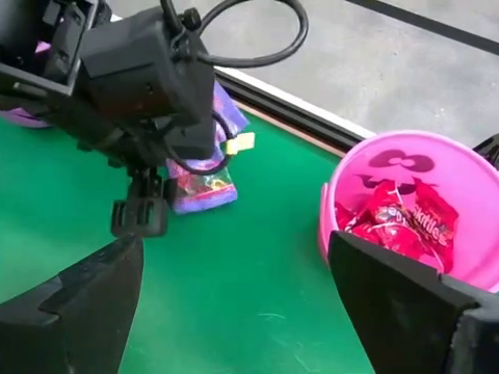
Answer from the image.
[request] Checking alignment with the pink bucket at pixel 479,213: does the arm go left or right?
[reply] right
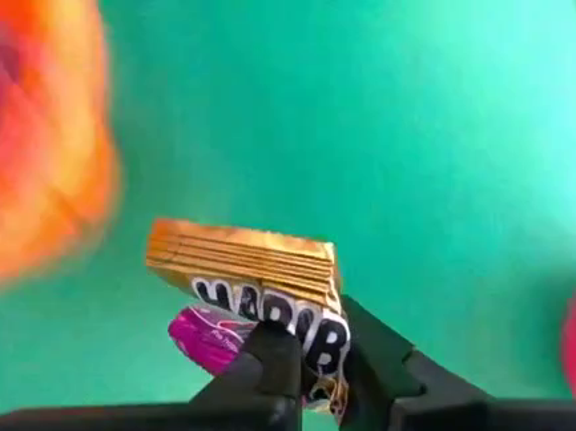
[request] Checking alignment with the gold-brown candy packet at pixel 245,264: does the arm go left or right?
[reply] left
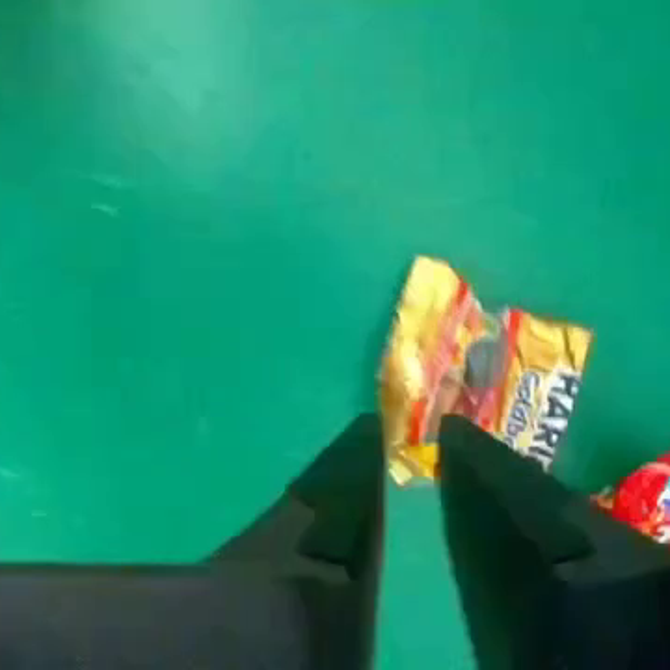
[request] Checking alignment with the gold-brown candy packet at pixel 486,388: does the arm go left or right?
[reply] right
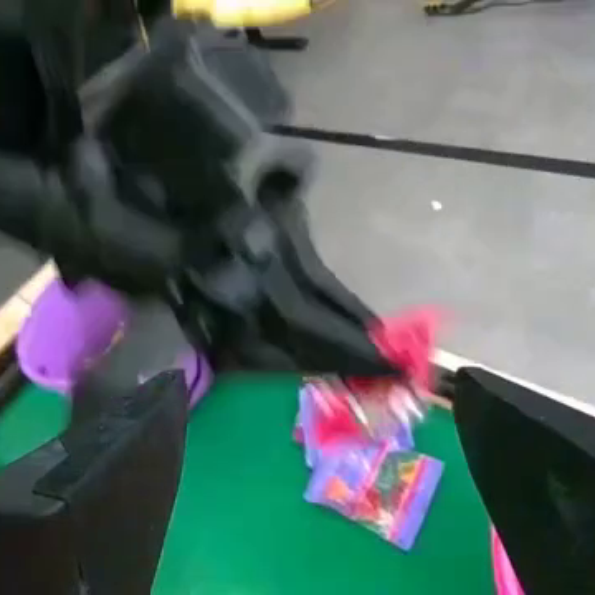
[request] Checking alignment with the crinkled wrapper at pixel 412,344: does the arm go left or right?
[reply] right
